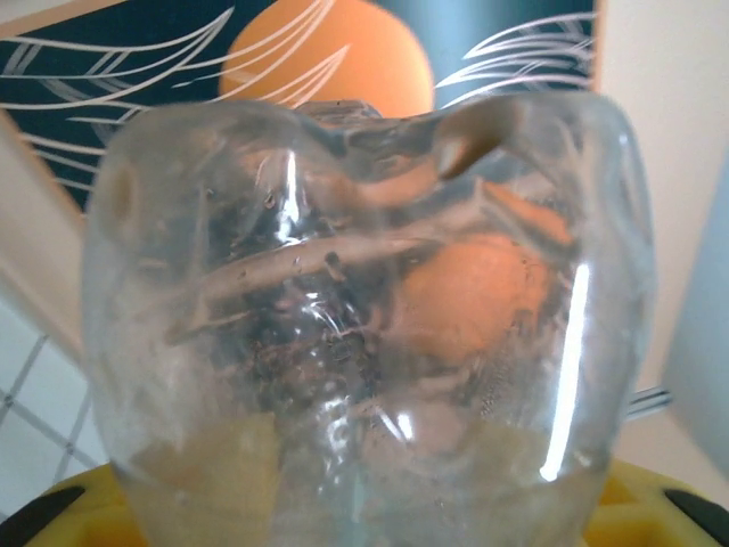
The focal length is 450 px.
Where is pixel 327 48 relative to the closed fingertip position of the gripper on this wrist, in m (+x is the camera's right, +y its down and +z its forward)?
(-0.037, -0.264, 0.359)

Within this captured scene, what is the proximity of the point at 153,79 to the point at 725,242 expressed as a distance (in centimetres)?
82.1

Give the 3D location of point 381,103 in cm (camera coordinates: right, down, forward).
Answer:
(2.1, -19.0, 49.5)

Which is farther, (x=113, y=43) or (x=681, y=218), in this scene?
(x=681, y=218)

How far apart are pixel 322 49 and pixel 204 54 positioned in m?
0.116

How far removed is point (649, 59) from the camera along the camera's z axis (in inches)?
20.38

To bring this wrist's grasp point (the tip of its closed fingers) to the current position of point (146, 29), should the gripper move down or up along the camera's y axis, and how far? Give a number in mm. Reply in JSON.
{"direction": "up", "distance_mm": 264}

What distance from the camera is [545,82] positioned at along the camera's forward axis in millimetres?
512

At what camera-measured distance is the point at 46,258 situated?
20.99 inches

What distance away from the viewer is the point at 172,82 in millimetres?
446

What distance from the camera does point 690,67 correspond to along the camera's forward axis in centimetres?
53.3

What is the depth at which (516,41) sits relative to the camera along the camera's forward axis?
48.0 centimetres

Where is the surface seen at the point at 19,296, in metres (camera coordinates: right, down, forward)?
(-0.409, 0.025, 0.532)

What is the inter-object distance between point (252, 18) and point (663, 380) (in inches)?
39.95

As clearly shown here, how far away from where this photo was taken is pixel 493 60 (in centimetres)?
48.8

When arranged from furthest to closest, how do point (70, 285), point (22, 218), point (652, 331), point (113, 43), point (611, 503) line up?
point (652, 331) → point (70, 285) → point (22, 218) → point (113, 43) → point (611, 503)

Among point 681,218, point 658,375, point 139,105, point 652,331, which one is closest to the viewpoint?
point 139,105

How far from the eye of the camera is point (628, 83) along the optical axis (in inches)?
20.88

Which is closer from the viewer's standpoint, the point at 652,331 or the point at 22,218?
the point at 22,218

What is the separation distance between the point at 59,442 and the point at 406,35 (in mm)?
598

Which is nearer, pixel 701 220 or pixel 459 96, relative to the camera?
pixel 459 96

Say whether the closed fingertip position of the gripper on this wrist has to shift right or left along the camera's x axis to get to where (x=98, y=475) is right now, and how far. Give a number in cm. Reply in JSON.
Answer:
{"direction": "left", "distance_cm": 4.2}

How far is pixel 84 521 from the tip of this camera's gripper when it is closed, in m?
0.052

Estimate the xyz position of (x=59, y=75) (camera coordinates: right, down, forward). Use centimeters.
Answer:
(-28.8, -19.1, 42.5)

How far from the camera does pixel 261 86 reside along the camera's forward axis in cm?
46.3

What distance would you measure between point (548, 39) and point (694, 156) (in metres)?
0.300

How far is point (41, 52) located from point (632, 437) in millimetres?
1146
